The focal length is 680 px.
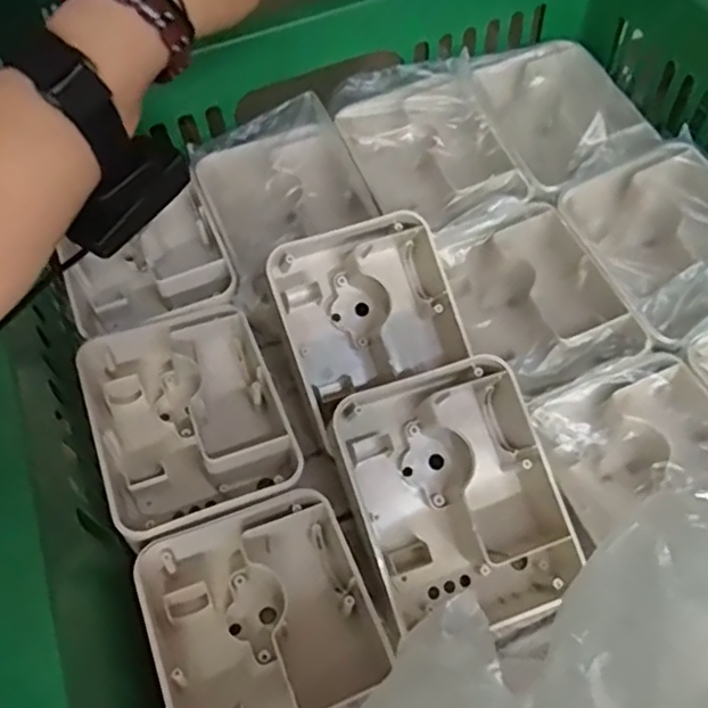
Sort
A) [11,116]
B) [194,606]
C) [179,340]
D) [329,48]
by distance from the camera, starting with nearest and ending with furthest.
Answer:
[11,116] < [194,606] < [179,340] < [329,48]

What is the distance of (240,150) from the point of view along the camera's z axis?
1.493 feet

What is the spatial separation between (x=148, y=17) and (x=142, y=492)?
0.784ft

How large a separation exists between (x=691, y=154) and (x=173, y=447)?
0.373 metres

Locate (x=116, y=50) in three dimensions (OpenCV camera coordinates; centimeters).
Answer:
(-10.6, -13.6, 30.4)

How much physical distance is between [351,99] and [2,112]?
9.99 inches

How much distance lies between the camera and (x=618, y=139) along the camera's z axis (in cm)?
46.0

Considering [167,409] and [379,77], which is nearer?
[167,409]

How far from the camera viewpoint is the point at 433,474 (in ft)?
1.208

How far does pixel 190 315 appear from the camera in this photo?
1.333ft

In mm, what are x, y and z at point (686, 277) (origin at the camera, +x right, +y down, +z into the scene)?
(197, -45, 401)

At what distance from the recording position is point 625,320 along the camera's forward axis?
1.305 ft

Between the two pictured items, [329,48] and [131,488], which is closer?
[131,488]

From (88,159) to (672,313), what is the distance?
32.9 centimetres

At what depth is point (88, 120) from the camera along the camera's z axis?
31.1cm

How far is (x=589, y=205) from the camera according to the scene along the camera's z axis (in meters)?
0.448

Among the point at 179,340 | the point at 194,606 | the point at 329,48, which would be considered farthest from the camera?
the point at 329,48

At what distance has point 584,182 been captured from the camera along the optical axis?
44.5cm

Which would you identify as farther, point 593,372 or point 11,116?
point 593,372

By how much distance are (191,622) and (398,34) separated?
1.295ft

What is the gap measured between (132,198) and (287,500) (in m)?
0.172

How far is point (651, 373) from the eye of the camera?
0.380 m

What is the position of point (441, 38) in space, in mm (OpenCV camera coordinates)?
(62, -226, 486)
